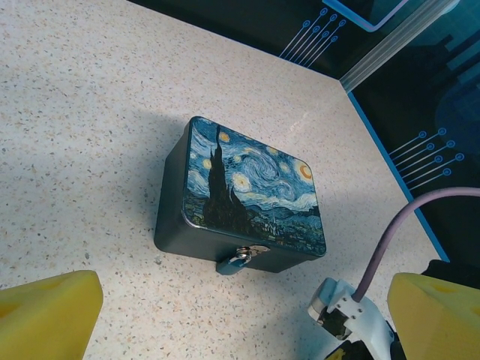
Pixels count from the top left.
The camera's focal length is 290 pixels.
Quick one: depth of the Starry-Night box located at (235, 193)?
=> ~28.7 cm
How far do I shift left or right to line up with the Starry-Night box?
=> left 0.9 cm
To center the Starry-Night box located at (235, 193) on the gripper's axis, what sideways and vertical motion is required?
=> left 0.9 cm; down 6.9 cm
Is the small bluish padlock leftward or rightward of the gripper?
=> left
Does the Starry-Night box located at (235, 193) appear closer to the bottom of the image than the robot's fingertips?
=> no
